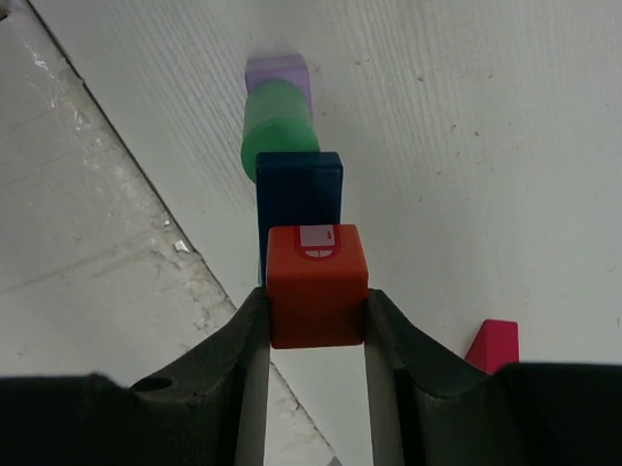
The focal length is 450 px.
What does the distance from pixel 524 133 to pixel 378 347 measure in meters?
0.223

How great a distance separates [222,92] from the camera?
236 mm

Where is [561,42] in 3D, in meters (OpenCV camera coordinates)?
(0.136, -0.103, 0.237)

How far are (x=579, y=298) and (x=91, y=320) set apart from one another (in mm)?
357

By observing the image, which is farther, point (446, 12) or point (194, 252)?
point (194, 252)

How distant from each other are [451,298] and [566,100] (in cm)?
15.3

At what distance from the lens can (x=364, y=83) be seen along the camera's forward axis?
24.0 centimetres

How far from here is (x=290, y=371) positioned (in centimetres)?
35.1

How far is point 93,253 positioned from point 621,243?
0.359 m

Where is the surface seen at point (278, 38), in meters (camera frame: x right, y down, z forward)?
(-0.016, -0.097, 0.224)

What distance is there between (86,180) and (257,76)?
0.115 m

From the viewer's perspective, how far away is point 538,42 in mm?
236

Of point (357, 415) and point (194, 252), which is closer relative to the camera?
point (194, 252)

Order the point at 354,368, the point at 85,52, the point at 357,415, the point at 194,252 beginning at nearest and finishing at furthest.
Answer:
the point at 85,52, the point at 194,252, the point at 354,368, the point at 357,415

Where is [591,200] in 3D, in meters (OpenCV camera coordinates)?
(0.189, -0.022, 0.295)

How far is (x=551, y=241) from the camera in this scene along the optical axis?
12.21 inches

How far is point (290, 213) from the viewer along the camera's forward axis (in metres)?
0.161

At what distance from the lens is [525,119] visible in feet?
0.853

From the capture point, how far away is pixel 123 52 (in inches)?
8.69

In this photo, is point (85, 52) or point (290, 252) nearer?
point (290, 252)

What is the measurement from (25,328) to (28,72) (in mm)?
170

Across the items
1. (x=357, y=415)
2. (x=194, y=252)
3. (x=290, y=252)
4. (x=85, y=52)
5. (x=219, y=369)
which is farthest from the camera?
(x=357, y=415)

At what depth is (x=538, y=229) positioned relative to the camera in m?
0.304
